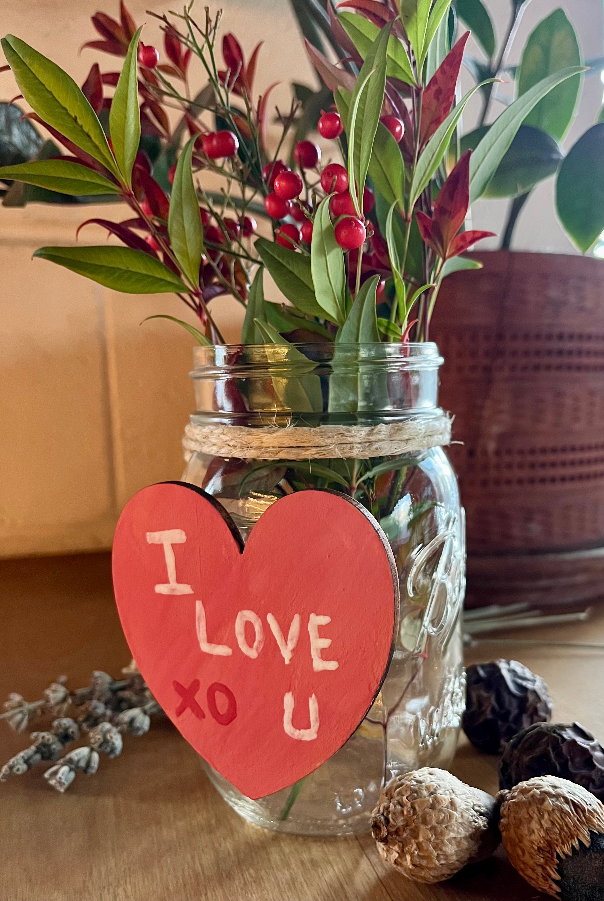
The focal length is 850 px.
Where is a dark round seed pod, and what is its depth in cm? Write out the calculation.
Pixel: (502, 703)
Opposite edges: (470, 740), (530, 670)
Apparent size = √((530 - 470)² + (740 - 670)²) = 92 px
Real size ≈ 2.9 cm
Distance from the camera = focal length × real size / apparent size = 850 × 2.9 / 92 = 26.8 cm
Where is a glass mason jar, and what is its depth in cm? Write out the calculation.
Pixel: (396, 508)
Opposite edges: (313, 346), (367, 829)
Apparent size = √((367 - 313)² + (829 - 346)²) = 486 px
Real size ≈ 13.5 cm
Distance from the camera = focal length × real size / apparent size = 850 × 13.5 / 486 = 23.6 cm
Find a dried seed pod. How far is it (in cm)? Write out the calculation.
Pixel: (434, 824)
Opposite edges: (371, 821), (497, 829)
Apparent size = √((497 - 371)² + (829 - 821)²) = 126 px
Real size ≈ 3.0 cm
Distance from the camera = focal length × real size / apparent size = 850 × 3.0 / 126 = 20.2 cm
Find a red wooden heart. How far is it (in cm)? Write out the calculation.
Pixel: (256, 625)
Opposite edges: (164, 485), (337, 747)
Apparent size = √((337 - 164)² + (747 - 485)²) = 314 px
Real size ≈ 8.1 cm
Distance from the camera = focal length × real size / apparent size = 850 × 8.1 / 314 = 21.9 cm
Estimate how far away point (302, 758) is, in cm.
21.5
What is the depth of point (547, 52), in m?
0.283
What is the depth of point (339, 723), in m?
0.209
